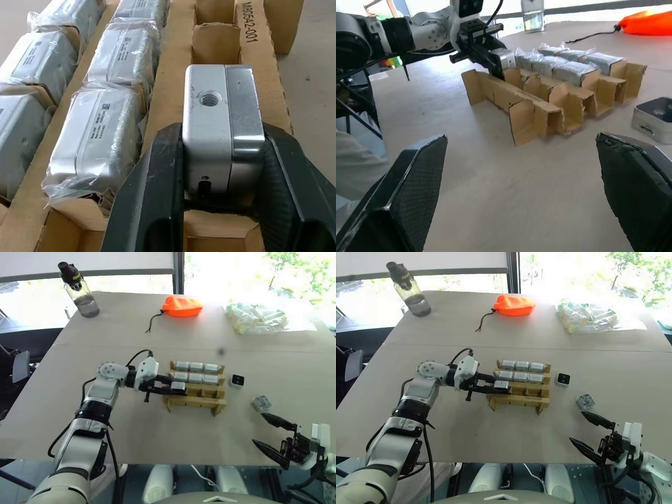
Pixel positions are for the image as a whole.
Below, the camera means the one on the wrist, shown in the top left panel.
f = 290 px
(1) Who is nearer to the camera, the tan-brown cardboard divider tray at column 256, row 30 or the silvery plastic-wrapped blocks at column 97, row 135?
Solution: the silvery plastic-wrapped blocks
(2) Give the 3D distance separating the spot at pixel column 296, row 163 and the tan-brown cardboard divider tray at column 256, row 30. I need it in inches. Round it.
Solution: approximately 4 in
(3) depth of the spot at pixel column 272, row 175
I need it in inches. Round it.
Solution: approximately 3 in
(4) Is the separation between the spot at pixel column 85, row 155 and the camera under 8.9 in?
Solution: yes
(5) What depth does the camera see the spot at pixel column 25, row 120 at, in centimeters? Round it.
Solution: approximately 13 cm
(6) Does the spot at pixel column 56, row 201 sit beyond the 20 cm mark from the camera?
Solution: no
